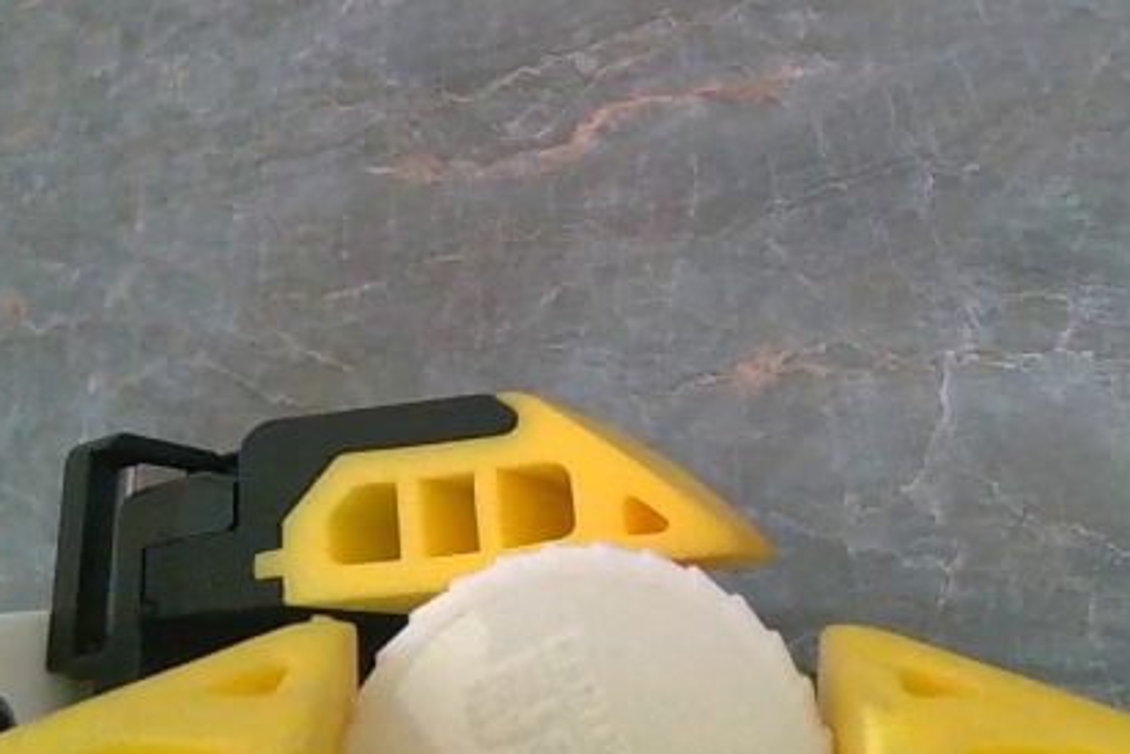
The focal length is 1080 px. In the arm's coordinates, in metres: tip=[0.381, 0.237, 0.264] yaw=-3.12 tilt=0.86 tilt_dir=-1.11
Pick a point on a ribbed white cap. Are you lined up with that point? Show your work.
Ribbed white cap: pixel (599, 725)
Where the gripper would land, going straight down: (599, 679)
Error right in the picture ≈ 0.005 m
Error up in the picture ≈ -0.003 m
Picture right, in the arm's axes = (cos(yaw), sin(yaw)) = (cos(-3.12), sin(-3.12)) = (-1.000, -0.022)
Picture up, in the arm's axes = (-sin(yaw), cos(yaw)) = (0.022, -1.000)
Move = error right * picture right + error up * picture up = 0.005 * (-1.000, -0.022) + (-0.003) * (0.022, -1.000) = (-0.005, 0.003) m
Goal = tip + move = (0.381, 0.237) + (-0.005, 0.003) = (0.376, 0.240) m
Distance to move = sqrt((-0.005)^2 + 0.003^2) = 0.006 m
Lined up (within 0.02 m)? 0.006 < 0.02, so yes
